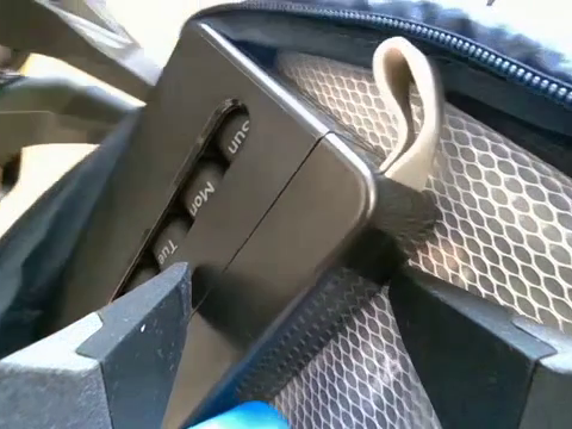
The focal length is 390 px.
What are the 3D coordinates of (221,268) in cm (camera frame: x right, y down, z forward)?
(-1.8, 1.5, 10.7)

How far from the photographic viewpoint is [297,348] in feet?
0.37

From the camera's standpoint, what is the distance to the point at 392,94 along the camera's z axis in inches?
4.19

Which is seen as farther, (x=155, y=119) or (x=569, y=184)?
(x=155, y=119)

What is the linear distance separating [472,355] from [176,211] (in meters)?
0.09

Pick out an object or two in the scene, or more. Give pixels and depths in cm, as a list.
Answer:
- dark weekday-labelled pill case (235, 203): 10.7 cm

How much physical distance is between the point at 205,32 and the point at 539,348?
120mm

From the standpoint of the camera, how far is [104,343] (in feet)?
0.20

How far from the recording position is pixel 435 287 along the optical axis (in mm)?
89

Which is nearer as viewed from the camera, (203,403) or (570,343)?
(570,343)

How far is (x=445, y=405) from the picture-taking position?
0.08m

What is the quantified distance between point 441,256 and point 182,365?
0.268 ft

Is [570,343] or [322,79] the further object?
[322,79]

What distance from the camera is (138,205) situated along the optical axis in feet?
0.45

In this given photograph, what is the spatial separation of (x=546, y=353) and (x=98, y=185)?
0.500ft

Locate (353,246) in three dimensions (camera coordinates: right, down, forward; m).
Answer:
(0.015, 0.007, 0.089)

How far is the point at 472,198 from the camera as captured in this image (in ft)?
0.37

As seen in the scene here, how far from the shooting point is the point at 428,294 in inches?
3.49
